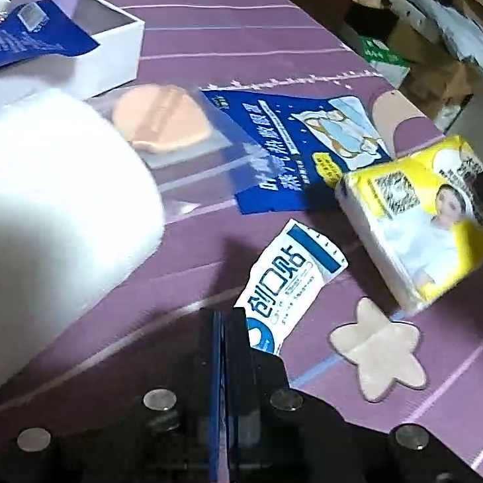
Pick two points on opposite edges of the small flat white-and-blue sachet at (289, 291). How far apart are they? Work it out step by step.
Physical size: about 2.5 cm
Edges: (254, 265), (309, 307)
Size in the image = sqrt((309 - 254)^2 + (307 - 265)^2) = 69 px
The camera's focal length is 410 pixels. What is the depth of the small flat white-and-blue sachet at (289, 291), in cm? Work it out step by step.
Depth = focal length * physical size / size in the image = 410 * 2.5 / 69 = 14.9 cm
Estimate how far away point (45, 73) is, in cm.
17.0
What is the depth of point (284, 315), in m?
0.136
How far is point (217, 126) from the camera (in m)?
0.218
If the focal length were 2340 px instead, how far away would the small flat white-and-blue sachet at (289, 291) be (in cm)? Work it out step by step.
Depth = focal length * physical size / size in the image = 2340 * 2.5 / 69 = 84.8 cm
